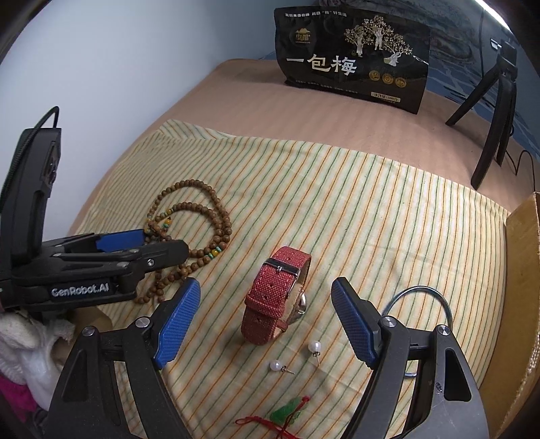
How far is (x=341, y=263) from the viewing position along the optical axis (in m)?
0.147

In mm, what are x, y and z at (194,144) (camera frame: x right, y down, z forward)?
(-96, -108, 255)

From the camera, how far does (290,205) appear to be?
18.1cm

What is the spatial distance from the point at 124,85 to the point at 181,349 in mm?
422

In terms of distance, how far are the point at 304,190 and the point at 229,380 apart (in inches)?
6.75

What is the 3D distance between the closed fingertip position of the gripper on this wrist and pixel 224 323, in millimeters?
52

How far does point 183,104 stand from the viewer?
0.343 m

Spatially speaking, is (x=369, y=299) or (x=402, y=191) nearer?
(x=369, y=299)

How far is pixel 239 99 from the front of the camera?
11.83 inches

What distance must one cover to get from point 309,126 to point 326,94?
10.0 centimetres

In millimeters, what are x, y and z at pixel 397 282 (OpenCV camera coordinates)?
(99, 43, 129)

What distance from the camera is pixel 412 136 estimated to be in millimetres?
197

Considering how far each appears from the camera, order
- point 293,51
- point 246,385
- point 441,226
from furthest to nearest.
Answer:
point 293,51, point 441,226, point 246,385

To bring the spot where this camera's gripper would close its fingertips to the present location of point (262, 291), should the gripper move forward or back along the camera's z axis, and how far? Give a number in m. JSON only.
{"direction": "back", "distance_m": 0.029}

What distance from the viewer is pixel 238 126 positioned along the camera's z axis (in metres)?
0.258

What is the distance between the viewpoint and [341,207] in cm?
16.9

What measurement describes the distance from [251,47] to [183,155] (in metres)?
0.474

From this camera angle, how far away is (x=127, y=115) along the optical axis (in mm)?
289

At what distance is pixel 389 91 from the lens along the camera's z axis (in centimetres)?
21.2

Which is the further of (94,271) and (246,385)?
(246,385)

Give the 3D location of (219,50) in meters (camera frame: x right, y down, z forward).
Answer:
(-0.115, -0.434, 0.374)

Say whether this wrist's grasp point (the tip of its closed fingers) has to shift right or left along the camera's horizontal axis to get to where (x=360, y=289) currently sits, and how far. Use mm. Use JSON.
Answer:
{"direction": "right", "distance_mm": 68}

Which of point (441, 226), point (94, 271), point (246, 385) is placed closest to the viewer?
point (94, 271)

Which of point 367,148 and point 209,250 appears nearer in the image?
point 209,250

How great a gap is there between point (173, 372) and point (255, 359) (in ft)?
0.246

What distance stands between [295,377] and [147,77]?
0.495 m

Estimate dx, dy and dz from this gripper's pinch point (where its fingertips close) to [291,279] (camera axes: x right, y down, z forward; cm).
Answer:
(1.2, -0.9, -2.8)
